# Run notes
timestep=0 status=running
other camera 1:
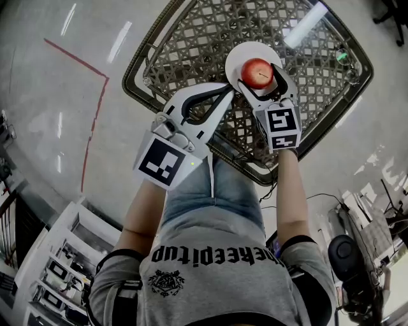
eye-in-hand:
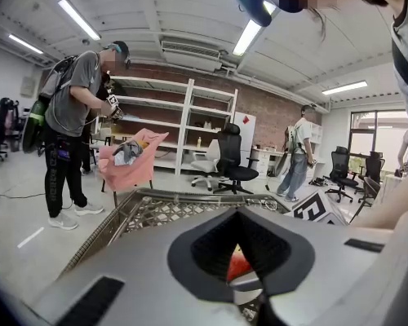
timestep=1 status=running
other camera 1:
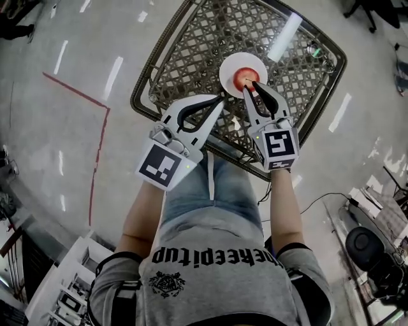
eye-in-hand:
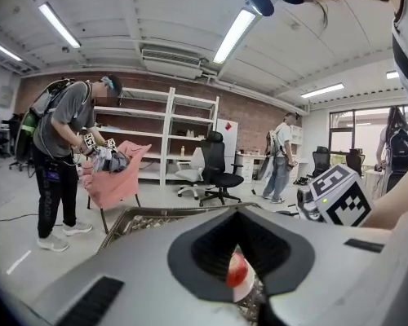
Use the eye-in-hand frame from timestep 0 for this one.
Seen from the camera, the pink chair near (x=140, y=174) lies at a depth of 1.27 m.
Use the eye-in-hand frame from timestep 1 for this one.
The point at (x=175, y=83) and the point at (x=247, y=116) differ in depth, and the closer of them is the point at (x=175, y=83).
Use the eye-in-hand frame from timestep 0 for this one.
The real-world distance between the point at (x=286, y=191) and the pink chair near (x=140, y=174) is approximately 2.26 m.
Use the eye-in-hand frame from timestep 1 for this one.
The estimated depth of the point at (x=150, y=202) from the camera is 1.73 m.
